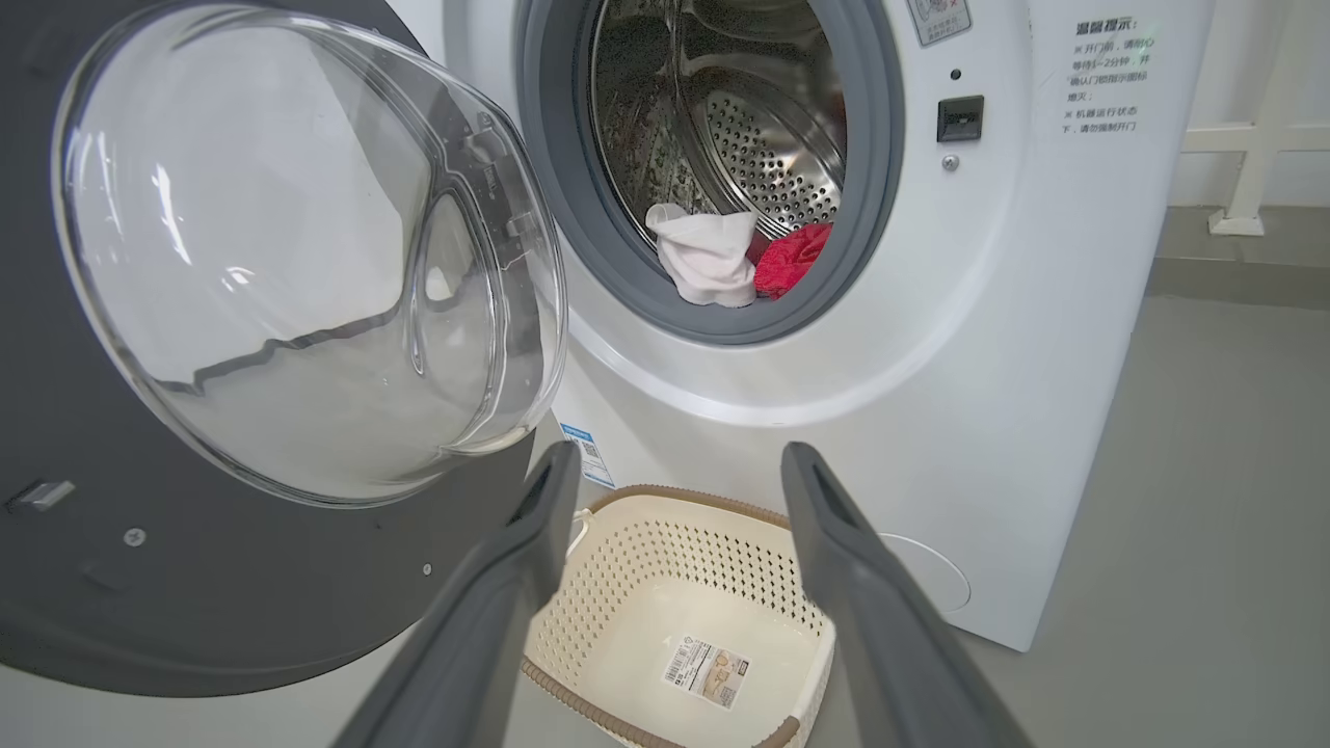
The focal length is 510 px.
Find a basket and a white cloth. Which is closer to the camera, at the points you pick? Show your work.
Basket: pixel (681, 640), depth ≈ 58.4 cm
White cloth: pixel (703, 240), depth ≈ 51.1 cm
Compare the depths: 51.1 < 58.4
Closer to the camera: white cloth
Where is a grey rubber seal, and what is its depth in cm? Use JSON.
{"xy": [607, 242], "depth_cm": 53.1}
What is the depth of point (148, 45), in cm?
20.6
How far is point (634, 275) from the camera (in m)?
0.535
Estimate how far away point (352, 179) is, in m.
0.272
